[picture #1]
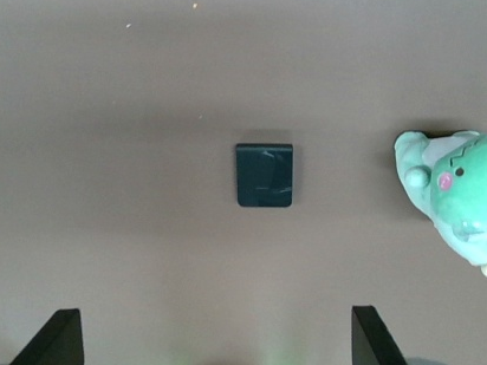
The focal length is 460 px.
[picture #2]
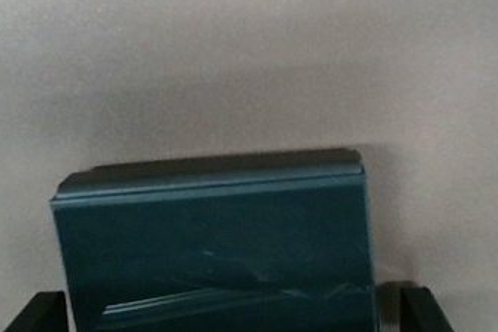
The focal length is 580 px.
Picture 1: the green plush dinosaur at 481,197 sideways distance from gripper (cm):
22.0 to the right
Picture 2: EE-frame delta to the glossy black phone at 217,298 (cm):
0.2 to the left, 1.6 up and 3.0 back
